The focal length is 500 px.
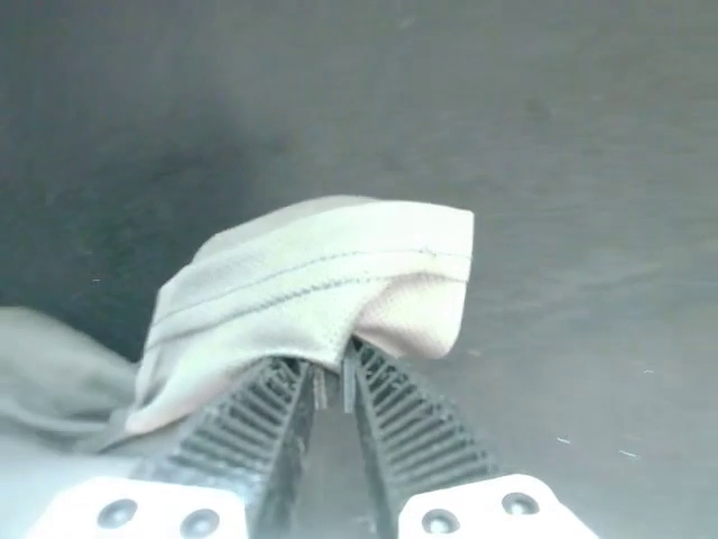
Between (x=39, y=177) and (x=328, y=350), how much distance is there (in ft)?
0.654

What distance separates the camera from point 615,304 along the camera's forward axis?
9.85 inches

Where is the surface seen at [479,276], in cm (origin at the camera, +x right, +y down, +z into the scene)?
(5.4, 0.3, 24.7)

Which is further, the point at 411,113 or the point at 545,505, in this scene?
the point at 411,113

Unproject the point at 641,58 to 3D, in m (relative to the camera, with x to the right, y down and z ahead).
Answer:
(0.131, -0.102, 0.245)

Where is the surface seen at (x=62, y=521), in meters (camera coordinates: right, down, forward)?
(-0.043, 0.035, 0.071)

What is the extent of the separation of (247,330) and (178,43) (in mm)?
178

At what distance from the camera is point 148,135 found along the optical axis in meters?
0.240

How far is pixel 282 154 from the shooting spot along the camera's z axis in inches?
9.53

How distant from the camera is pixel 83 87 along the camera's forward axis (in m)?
0.238

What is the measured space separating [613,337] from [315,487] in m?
0.164

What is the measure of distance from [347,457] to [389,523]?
0.178 m

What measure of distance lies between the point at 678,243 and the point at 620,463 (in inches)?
4.43

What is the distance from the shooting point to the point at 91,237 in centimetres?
24.0

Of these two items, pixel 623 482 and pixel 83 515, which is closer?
pixel 83 515

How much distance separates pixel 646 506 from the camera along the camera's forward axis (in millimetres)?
254

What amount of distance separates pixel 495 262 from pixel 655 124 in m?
0.103

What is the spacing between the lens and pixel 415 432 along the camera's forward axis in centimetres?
9.4

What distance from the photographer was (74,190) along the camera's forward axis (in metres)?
0.239

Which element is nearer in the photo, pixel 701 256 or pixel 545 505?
pixel 545 505

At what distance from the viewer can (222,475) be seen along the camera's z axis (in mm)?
84
